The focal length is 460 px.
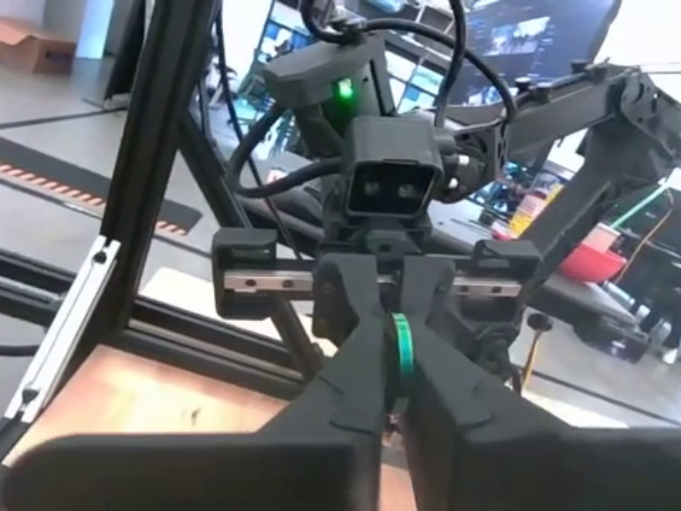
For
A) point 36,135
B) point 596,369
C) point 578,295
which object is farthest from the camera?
point 596,369

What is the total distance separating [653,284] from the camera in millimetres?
4205

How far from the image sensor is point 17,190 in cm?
228.4

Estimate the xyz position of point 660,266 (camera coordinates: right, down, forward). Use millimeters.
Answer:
(2933, 98, 4142)

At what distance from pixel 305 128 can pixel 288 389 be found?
28.1 cm

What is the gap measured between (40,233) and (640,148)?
7.419ft

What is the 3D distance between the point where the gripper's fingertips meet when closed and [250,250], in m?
0.162

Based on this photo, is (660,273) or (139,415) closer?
(139,415)

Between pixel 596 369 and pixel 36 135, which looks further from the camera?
pixel 596 369

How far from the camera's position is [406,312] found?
0.226 meters

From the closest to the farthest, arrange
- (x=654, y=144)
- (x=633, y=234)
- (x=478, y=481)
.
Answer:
1. (x=478, y=481)
2. (x=654, y=144)
3. (x=633, y=234)

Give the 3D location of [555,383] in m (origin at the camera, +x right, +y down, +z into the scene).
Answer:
(1.341, 0.800, 2.832)

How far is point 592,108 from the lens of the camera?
0.385 meters

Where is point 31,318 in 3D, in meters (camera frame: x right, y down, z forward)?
(-0.279, 0.057, 0.416)

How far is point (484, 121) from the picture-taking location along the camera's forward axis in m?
0.342

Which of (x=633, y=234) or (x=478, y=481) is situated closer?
(x=478, y=481)

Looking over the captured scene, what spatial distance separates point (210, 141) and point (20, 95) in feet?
13.836

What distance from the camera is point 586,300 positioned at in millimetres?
796

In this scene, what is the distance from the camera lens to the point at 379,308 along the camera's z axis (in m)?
0.223

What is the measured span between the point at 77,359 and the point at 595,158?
510mm

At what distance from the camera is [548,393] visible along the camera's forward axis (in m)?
2.678

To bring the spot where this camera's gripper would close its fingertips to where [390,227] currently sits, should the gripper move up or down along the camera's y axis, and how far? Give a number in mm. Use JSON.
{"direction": "up", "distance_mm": 35}

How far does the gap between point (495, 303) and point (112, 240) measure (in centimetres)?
31.5

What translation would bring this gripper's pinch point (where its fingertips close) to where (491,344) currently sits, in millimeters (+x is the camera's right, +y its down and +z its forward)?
(134, 66, 331)

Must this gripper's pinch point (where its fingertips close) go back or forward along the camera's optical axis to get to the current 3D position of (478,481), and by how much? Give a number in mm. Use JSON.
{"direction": "back", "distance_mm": 48}

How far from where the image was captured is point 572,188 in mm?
453

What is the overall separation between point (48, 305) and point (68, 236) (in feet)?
6.332
